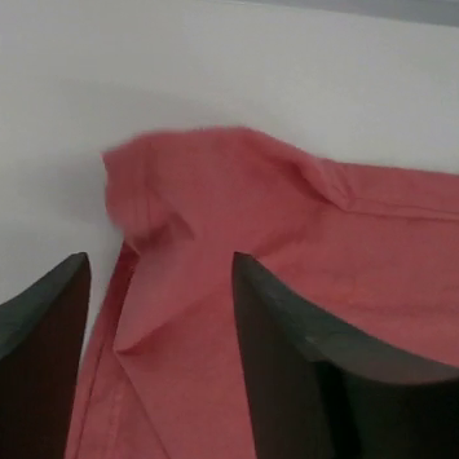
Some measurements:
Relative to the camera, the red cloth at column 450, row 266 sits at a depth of 33.1 centimetres.
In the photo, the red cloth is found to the right of the gripper.
